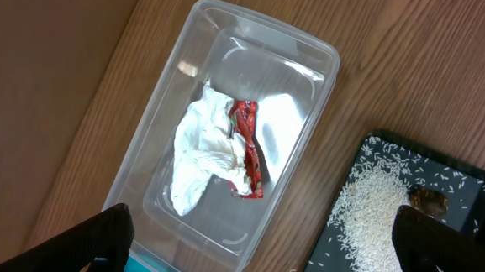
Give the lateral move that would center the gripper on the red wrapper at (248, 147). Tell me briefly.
Best guess: 2.0 cm to the left.
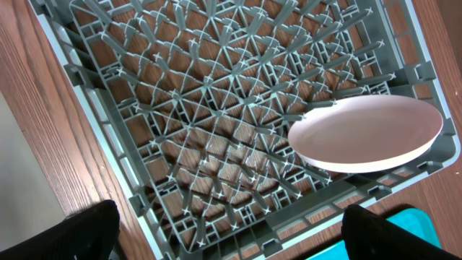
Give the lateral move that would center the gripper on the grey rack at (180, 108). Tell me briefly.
Best guess: 8.7 cm to the left.
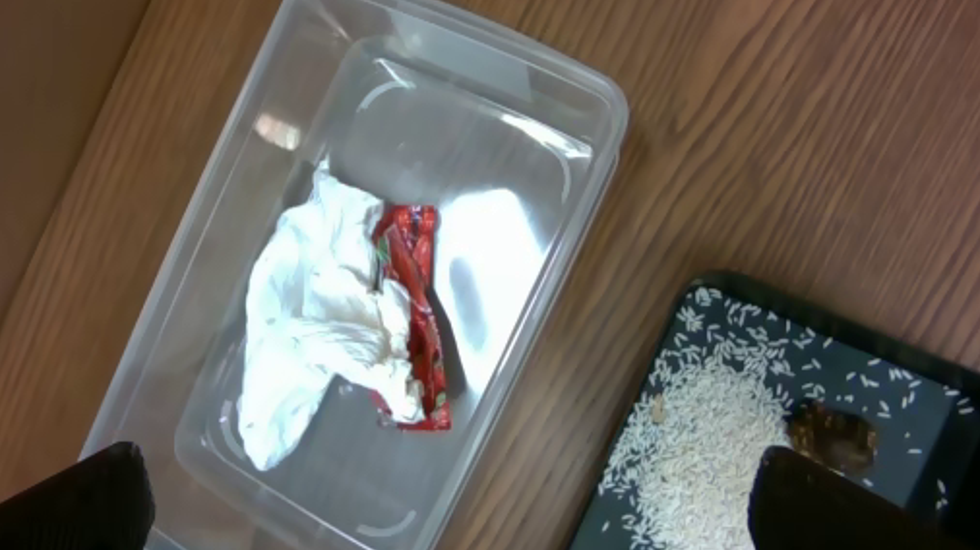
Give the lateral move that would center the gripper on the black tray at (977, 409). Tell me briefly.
Best guess: 28.0 cm to the right.
